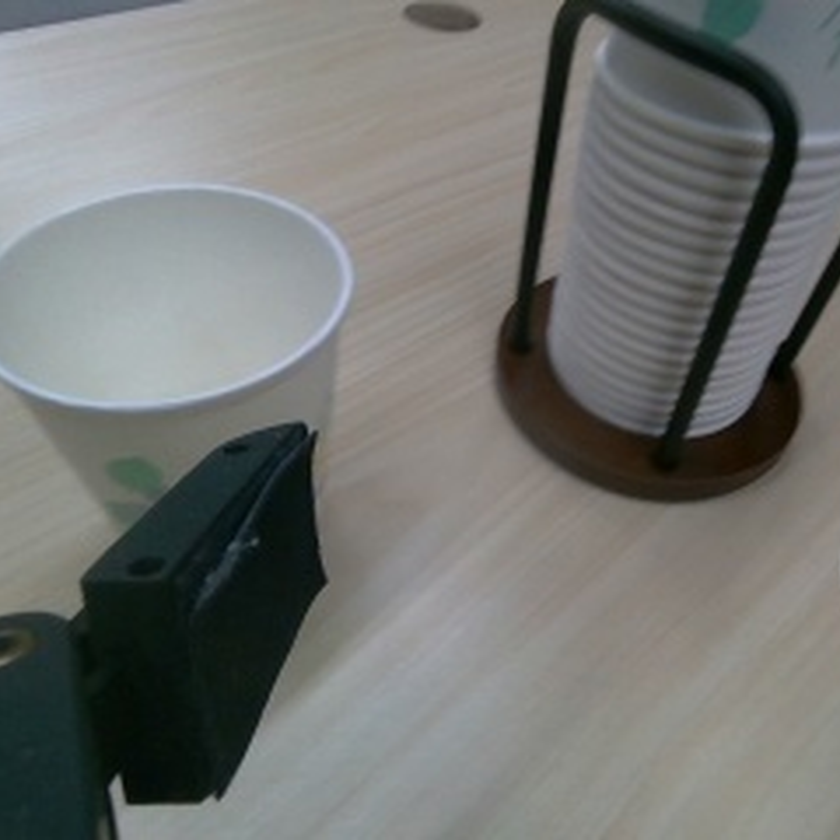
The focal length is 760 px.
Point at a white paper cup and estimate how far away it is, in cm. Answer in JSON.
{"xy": [159, 306], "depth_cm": 19.2}
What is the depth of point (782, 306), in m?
0.213
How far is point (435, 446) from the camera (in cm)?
24.1
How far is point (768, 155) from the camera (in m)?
0.170
